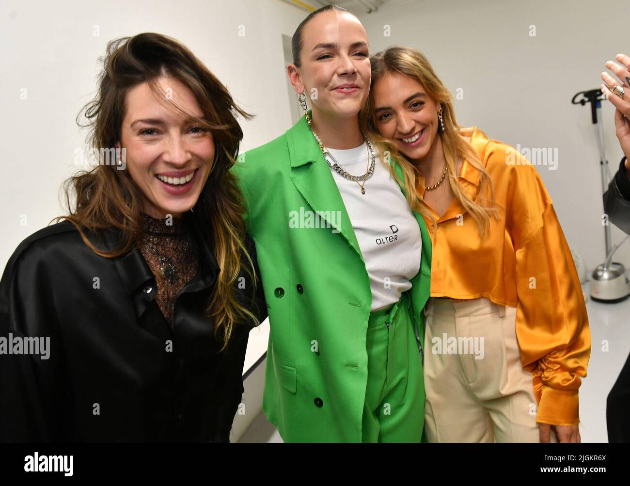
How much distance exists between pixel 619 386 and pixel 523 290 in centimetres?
45

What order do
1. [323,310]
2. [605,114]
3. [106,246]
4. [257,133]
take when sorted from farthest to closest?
[605,114] → [257,133] → [323,310] → [106,246]

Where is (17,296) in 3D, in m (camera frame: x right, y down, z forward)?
(-0.56, 0.10, 0.81)

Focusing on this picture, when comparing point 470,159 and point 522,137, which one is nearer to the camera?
point 470,159

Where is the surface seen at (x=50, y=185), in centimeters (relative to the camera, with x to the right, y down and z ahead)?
(-86, -19, 138)

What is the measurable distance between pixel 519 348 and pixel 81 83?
1.72m

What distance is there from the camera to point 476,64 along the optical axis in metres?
4.05

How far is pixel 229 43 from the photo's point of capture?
2521 mm

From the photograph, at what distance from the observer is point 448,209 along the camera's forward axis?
1296 mm

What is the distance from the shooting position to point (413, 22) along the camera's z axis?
13.4ft

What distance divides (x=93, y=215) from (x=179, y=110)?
0.29 metres

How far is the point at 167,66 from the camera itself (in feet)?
2.97

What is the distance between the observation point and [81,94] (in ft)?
4.95

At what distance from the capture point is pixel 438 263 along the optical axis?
129 cm

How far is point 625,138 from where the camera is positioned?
0.95 meters

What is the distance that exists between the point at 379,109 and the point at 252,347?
151 centimetres

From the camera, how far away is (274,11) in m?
2.93

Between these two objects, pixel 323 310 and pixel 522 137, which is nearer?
pixel 323 310

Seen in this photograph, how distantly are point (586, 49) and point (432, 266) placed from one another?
11.7 feet

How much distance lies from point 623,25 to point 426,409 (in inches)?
151

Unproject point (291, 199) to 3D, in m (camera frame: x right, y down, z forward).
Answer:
(-0.07, -0.13, 1.23)

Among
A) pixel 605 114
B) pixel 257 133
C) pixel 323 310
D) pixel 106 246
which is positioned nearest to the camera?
pixel 106 246

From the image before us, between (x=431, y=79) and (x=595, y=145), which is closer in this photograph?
(x=431, y=79)
